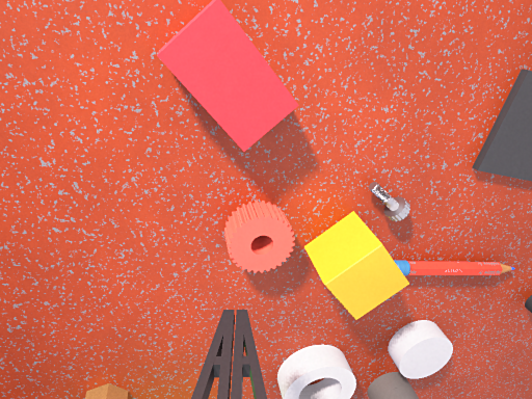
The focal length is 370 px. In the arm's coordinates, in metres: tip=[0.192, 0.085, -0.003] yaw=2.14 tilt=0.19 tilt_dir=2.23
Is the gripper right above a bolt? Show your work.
Bolt: at (392, 206)
Spot straight below the gripper: (221, 239)
Error right in the image ≈ 0.098 m
Error up in the image ≈ 0.017 m
Image right, in the arm's axes = (cos(yaw), sin(yaw)) = (cos(2.14), sin(2.14)) = (-0.539, 0.842)
Image up, in the arm's axes = (-sin(yaw), cos(yaw)) = (-0.842, -0.539)
Move = error right * image right + error up * image up = 0.098 * (-0.539, 0.842) + 0.017 * (-0.842, -0.539) = (-0.067, 0.073) m
Target = tip + move = (0.192, 0.085) + (-0.067, 0.073) = (0.125, 0.158) m
Length of the move = sqrt((-0.067)^2 + 0.073^2) = 0.099 m
Lined up (within 0.02 m)? 0.099 >= 0.02, so no
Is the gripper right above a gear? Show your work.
Gear: at (262, 247)
Spot straight below the gripper: (221, 239)
Error right in the image ≈ 0.022 m
Error up in the image ≈ -0.001 m
Image right, in the arm's axes = (cos(yaw), sin(yaw)) = (cos(2.14), sin(2.14)) = (-0.539, 0.842)
Image up, in the arm's axes = (-sin(yaw), cos(yaw)) = (-0.842, -0.539)
Move = error right * image right + error up * image up = 0.022 * (-0.539, 0.842) + (-0.001) * (-0.842, -0.539) = (-0.011, 0.019) m
Target = tip + move = (0.192, 0.085) + (-0.011, 0.019) = (0.181, 0.104) m
Length of the move = sqrt((-0.011)^2 + 0.019^2) = 0.022 m
Lined up (within 0.02 m)? 0.022 >= 0.02, so no
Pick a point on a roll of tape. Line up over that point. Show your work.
Roll of tape: at (315, 368)
Spot straight below the gripper: (221, 239)
Error right in the image ≈ 0.057 m
Error up in the image ≈ -0.099 m
Image right, in the arm's axes = (cos(yaw), sin(yaw)) = (cos(2.14), sin(2.14)) = (-0.539, 0.842)
Image up, in the arm's axes = (-sin(yaw), cos(yaw)) = (-0.842, -0.539)
Move = error right * image right + error up * image up = 0.057 * (-0.539, 0.842) + (-0.099) * (-0.842, -0.539) = (0.053, 0.101) m
Target = tip + move = (0.192, 0.085) + (0.053, 0.101) = (0.245, 0.186) m
Length of the move = sqrt(0.053^2 + 0.101^2) = 0.114 m
Lined up before the move (within 0.02 m)? 0.114 >= 0.02, so no
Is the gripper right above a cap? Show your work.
Cap: at (420, 349)
Spot straight below the gripper: (221, 239)
Error right in the image ≈ 0.137 m
Error up in the image ≈ -0.102 m
Image right, in the arm's axes = (cos(yaw), sin(yaw)) = (cos(2.14), sin(2.14)) = (-0.539, 0.842)
Image up, in the arm's axes = (-sin(yaw), cos(yaw)) = (-0.842, -0.539)
Move = error right * image right + error up * image up = 0.137 * (-0.539, 0.842) + (-0.102) * (-0.842, -0.539) = (0.012, 0.170) m
Target = tip + move = (0.192, 0.085) + (0.012, 0.170) = (0.204, 0.255) m
Length of the move = sqrt(0.012^2 + 0.170^2) = 0.170 m
Lined up (within 0.02 m)? 0.170 >= 0.02, so no
